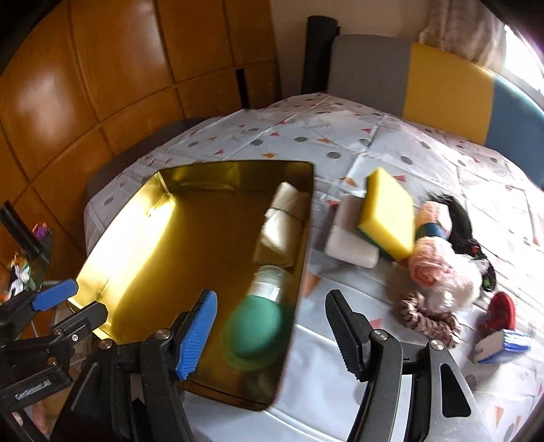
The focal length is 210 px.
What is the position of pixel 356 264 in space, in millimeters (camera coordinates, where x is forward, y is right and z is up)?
(211, 93, -29)

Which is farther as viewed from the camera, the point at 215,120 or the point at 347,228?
the point at 215,120

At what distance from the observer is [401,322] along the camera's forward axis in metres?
0.167

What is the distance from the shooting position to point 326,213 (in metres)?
0.269

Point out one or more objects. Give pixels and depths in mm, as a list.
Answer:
- yellow sponge (388, 212): 193 mm
- pink rolled towel (430, 269): 162 mm
- brown scrunchie (428, 320): 148 mm
- white block (350, 238): 215 mm
- gold tray (112, 272): 247 mm
- folded beige cloth (282, 227): 215 mm

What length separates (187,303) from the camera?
0.685 feet

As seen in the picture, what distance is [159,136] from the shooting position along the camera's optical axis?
0.653m

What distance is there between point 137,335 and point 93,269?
118 millimetres

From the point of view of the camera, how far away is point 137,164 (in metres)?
0.491

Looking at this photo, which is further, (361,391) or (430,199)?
(430,199)

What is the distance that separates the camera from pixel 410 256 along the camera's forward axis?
0.617ft

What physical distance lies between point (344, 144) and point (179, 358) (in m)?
0.452

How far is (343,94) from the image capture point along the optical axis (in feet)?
2.441

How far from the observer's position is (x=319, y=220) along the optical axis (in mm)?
263

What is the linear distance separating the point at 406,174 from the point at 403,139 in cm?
15.4

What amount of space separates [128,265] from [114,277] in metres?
0.030

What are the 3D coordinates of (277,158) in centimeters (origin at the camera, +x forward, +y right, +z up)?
(37.9, 1.4, 15.1)

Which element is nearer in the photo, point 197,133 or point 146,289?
point 146,289
